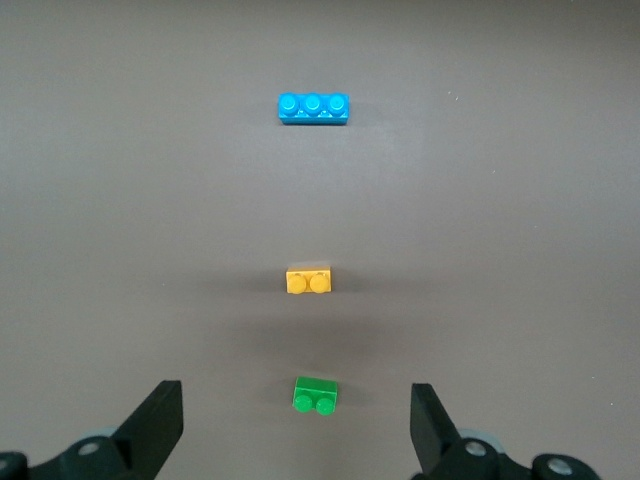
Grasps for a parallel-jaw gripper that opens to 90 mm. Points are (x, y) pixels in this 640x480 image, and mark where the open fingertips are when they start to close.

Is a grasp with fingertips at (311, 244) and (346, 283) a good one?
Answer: No

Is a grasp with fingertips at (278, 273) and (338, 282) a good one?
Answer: Yes

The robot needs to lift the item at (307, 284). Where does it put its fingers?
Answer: [[308, 262], [309, 294]]

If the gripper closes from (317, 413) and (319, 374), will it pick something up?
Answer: Yes

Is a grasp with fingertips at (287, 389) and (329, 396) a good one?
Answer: No

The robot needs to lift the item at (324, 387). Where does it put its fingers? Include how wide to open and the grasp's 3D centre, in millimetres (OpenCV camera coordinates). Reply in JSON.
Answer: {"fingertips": [[289, 396], [341, 392]], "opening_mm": 79, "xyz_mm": [-11, 226, 581]}

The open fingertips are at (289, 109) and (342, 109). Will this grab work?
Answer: No

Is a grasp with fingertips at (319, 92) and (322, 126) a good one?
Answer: Yes

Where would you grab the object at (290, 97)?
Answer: [[313, 89], [313, 128]]

